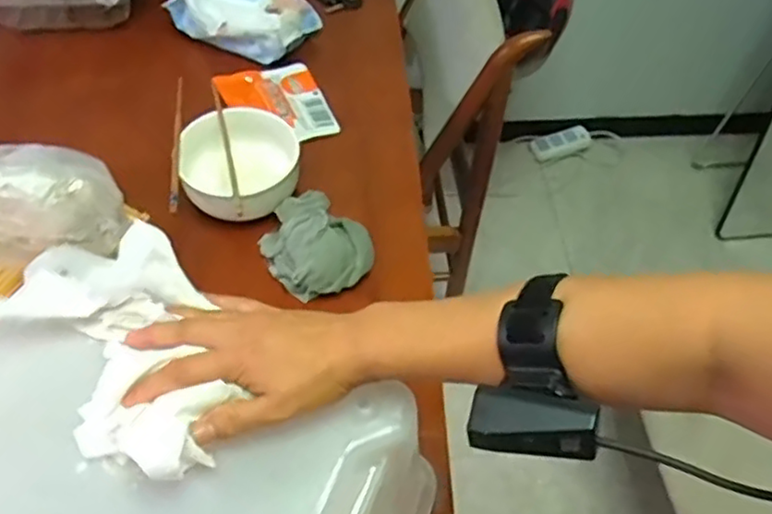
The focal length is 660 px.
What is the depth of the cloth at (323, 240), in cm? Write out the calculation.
Edges: (280, 206), (366, 276)
Actual size ≈ 13.1 cm
Apparent size = sqrt((366 - 280)^2 + (276 - 206)^2) = 111 px
Distance from the camera = focal length * actual size / apparent size = 660 * 13.1 / 111 = 77.9 cm
